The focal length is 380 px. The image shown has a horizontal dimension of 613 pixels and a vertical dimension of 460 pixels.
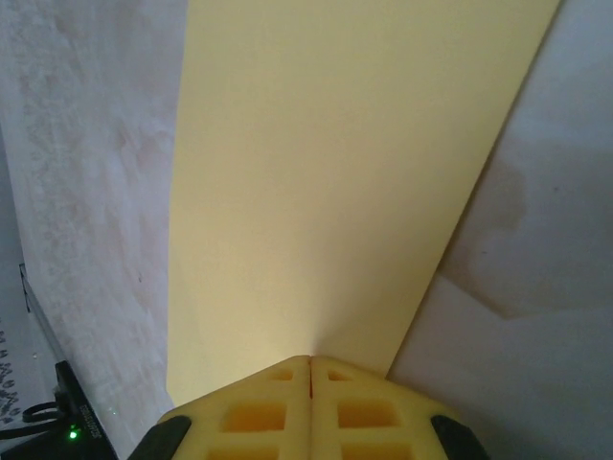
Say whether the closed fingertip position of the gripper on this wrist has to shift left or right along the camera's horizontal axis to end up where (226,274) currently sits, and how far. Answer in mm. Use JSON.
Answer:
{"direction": "left", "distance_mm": 26}

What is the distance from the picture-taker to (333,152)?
0.267 feet

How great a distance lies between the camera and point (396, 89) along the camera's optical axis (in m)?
0.07

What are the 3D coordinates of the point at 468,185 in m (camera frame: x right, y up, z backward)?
(0.027, 0.008, -0.063)

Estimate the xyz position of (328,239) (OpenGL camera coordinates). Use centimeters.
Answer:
(0.5, -0.1, -8.6)

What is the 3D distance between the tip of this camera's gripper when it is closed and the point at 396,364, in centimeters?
2.4

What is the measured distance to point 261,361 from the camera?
0.11 metres

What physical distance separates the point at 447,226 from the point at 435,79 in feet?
0.08

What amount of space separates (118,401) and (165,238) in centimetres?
18.1

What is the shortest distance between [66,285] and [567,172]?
1.213 ft

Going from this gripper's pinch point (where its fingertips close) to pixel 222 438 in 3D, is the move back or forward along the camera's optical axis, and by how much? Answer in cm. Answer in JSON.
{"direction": "back", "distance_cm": 3.5}

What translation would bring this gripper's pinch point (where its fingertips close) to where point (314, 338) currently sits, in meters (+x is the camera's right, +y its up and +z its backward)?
(0.001, 0.009, -0.002)

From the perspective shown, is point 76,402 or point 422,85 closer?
point 422,85

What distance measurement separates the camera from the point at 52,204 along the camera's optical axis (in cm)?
30.5

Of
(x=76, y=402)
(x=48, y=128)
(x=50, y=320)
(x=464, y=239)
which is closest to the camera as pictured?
(x=464, y=239)

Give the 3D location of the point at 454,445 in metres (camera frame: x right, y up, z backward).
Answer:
(0.022, -0.032, -0.056)

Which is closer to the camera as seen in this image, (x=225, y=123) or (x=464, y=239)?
(x=464, y=239)

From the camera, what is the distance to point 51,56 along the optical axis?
8.95 inches

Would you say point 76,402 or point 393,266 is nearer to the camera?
point 393,266

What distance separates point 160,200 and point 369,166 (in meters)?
0.10

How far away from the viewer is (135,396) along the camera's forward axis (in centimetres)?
23.3

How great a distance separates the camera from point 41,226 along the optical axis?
359 millimetres

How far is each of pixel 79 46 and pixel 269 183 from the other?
163 millimetres

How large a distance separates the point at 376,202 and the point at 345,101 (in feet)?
0.07

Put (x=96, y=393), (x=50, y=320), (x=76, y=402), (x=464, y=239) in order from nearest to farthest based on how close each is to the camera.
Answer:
(x=464, y=239)
(x=96, y=393)
(x=76, y=402)
(x=50, y=320)

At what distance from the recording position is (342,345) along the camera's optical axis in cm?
8.9

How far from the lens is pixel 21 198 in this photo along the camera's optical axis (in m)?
0.41
